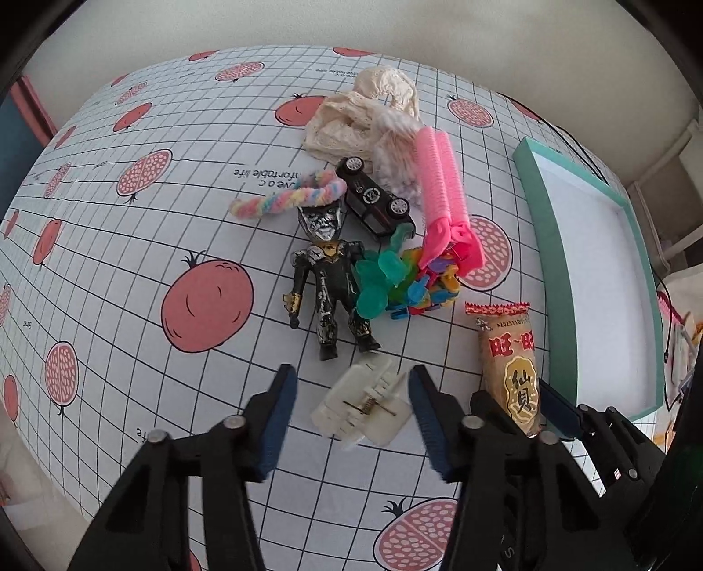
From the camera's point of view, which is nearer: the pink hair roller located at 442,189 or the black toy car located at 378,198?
the pink hair roller

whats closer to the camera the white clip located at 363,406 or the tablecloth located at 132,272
the white clip

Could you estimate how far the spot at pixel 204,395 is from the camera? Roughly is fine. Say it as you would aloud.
fourteen centimetres

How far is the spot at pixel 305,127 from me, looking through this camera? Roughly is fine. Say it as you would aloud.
twenty-one centimetres

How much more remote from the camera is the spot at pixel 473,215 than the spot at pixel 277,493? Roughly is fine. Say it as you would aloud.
seven centimetres

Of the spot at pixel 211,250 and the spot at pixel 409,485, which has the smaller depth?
the spot at pixel 409,485

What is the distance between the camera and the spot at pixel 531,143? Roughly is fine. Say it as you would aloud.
twenty-one centimetres

